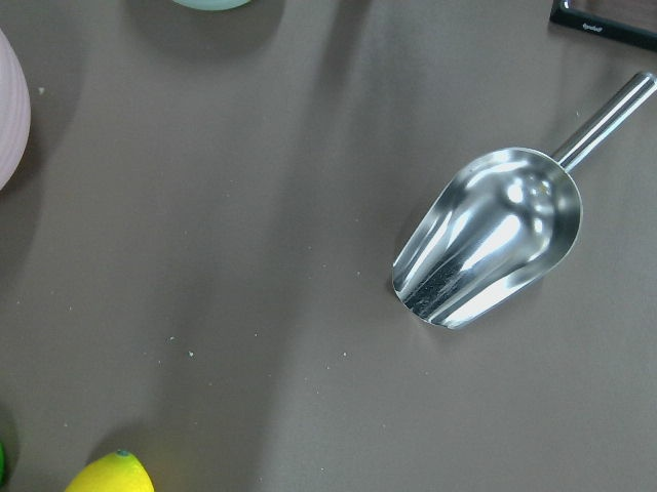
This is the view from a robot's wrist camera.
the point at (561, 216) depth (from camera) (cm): 34.5
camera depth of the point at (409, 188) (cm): 38.0
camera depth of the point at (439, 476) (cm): 35.7
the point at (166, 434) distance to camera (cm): 35.7
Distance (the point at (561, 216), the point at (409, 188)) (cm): 11.3
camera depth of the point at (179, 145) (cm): 38.1
